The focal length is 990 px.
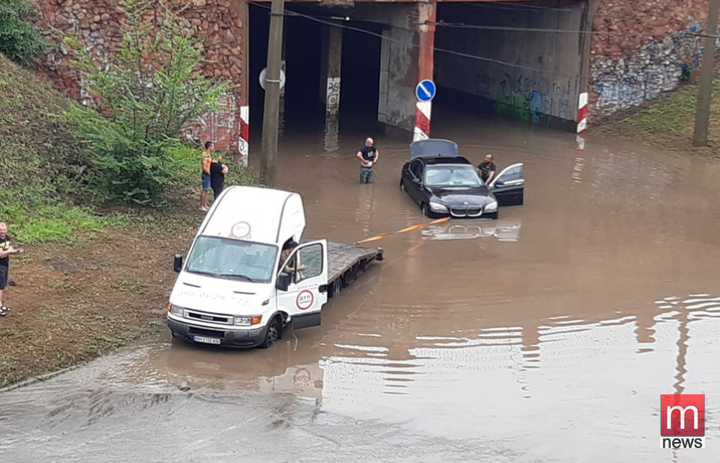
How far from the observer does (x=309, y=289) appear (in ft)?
48.8

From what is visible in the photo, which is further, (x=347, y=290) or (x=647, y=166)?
(x=647, y=166)

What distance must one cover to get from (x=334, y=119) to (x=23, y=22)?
44.3 feet

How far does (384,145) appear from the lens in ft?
102

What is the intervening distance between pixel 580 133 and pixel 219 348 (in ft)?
70.8

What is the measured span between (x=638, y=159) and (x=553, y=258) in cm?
1097

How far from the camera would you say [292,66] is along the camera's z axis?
46.3 metres

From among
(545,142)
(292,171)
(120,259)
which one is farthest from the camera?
(545,142)

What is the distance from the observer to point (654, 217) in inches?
901

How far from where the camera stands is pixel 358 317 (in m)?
16.0

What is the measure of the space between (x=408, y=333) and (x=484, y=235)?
644 cm

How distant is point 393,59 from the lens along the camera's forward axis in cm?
3234

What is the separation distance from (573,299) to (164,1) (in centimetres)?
1379

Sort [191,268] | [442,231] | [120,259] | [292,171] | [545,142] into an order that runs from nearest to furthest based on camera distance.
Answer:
1. [191,268]
2. [120,259]
3. [442,231]
4. [292,171]
5. [545,142]

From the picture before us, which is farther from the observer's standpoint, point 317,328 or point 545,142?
point 545,142

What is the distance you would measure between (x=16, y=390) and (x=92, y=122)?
8.55 m

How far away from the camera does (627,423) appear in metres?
12.3

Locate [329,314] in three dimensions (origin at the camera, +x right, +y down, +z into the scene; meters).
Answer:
(-0.49, 1.34, 16.06)

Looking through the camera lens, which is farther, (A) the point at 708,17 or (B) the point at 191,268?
(A) the point at 708,17

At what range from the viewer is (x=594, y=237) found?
69.1 feet

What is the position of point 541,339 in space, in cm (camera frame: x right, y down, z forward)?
(279, 165, 1516)

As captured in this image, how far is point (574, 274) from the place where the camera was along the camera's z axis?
18484mm

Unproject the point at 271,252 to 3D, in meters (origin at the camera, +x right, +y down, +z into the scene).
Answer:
(-1.33, 0.31, 14.88)
